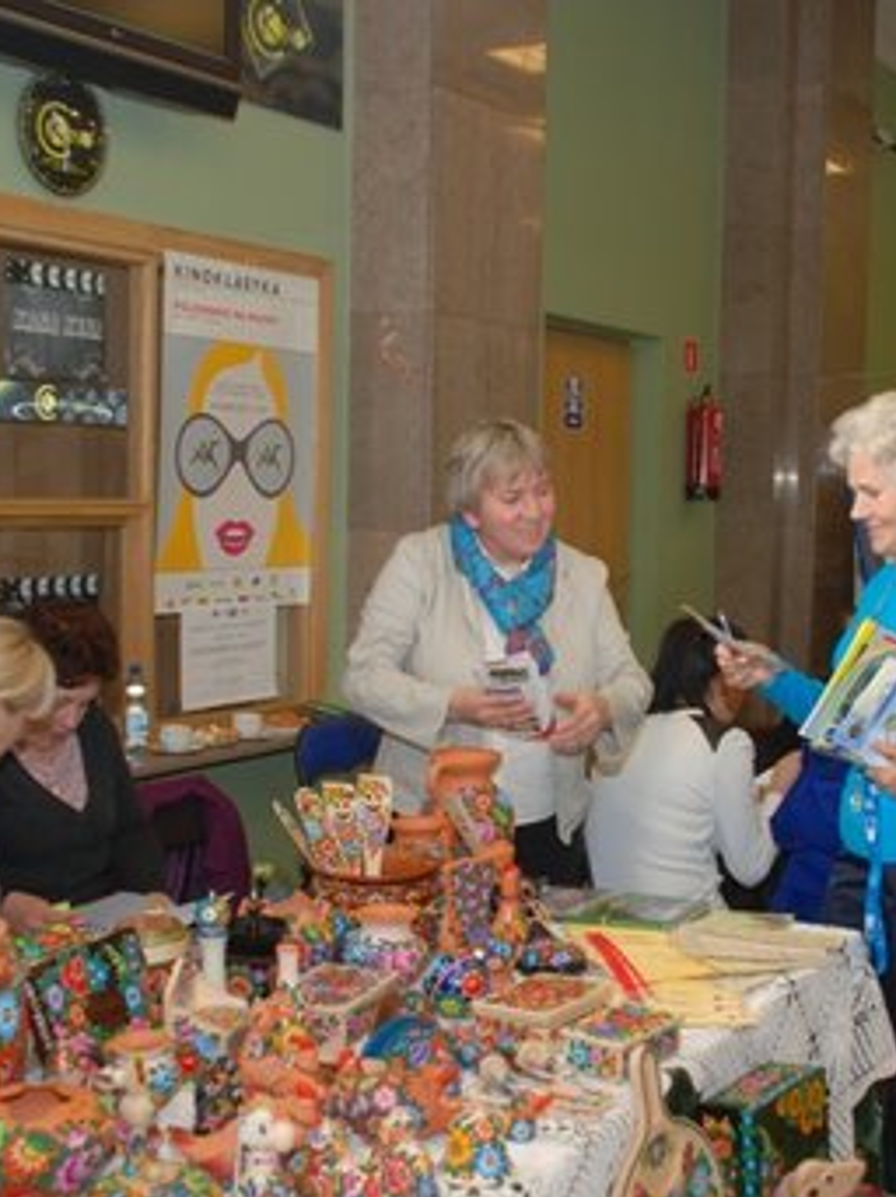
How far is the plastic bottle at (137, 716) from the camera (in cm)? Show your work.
Opposite edges: (137, 662), (137, 758)
Real size ≈ 22.2 cm
Size in the image = 758 - 662 = 96 px
Focal length ≈ 1630 px
Distance from the camera = focal length × real size / size in the image = 1630 × 22.2 / 96 = 376.9 cm
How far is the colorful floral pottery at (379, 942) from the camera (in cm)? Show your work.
Opposite edges: (342, 946), (427, 946)
Real size ≈ 11.1 cm
Size in the image = 427 - 342 = 85 px
Distance from the camera = focal length × real size / size in the image = 1630 × 11.1 / 85 = 212.9 cm
